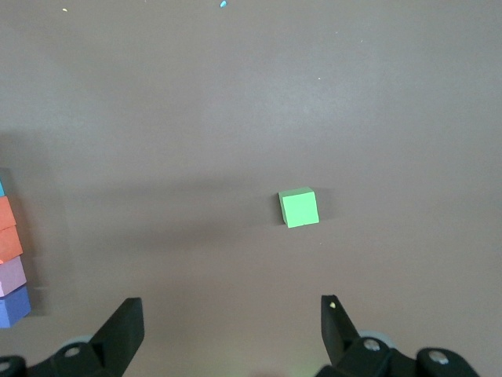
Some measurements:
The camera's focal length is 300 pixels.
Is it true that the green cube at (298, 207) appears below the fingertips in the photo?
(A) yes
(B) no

(B) no

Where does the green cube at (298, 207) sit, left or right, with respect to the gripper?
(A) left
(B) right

(B) right

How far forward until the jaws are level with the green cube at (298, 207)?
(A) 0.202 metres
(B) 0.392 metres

(B) 0.392 metres

